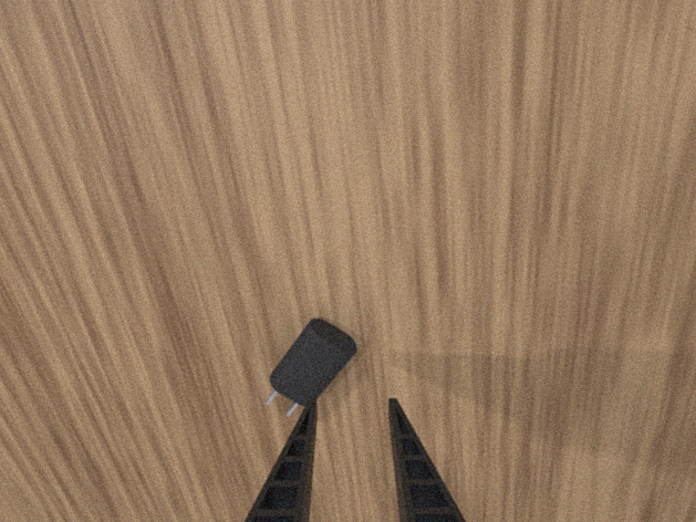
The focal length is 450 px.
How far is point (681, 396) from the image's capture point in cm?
21.7

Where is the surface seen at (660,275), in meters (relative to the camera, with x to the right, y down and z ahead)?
(0.134, 0.006, 0.192)

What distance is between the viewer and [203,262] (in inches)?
8.48

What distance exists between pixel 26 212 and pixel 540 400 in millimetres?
270

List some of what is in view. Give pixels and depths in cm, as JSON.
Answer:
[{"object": "plug", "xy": [311, 363], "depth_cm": 21.4}]

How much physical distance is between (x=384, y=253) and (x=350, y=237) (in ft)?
0.057

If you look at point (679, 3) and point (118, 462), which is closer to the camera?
point (679, 3)

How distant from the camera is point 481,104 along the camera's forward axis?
0.560ft

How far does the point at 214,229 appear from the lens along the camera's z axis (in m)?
0.207

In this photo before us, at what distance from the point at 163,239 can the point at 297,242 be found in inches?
2.55

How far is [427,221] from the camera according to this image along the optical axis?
0.635 feet

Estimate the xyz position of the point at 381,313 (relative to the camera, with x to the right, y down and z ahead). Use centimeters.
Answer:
(1.6, 2.5, 21.6)

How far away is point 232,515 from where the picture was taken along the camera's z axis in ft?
0.979

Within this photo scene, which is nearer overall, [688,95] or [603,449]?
[688,95]

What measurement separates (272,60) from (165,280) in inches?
4.63

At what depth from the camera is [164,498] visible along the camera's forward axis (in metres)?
0.299

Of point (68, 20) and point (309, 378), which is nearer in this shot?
point (68, 20)

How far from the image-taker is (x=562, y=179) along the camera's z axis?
0.588 ft
